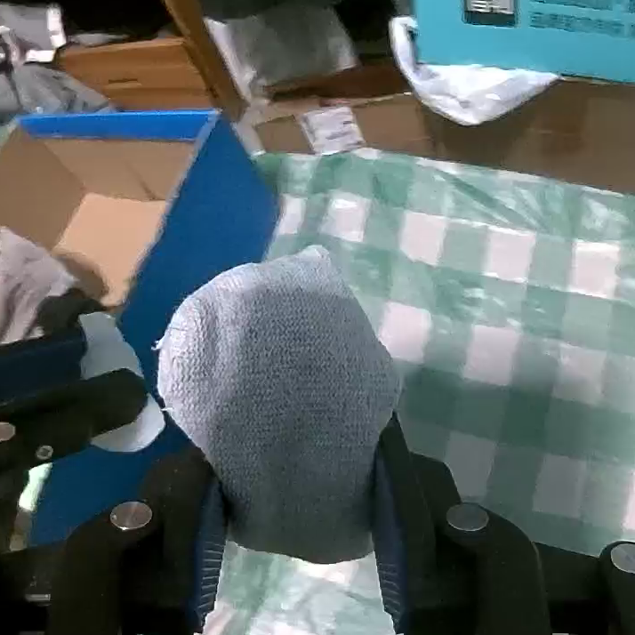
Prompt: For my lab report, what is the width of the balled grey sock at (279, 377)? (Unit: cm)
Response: 4.0

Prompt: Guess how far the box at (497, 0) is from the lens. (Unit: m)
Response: 0.430

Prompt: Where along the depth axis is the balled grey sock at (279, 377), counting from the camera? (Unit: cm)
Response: 9.6

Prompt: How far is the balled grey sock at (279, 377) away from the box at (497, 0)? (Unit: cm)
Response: 46.6

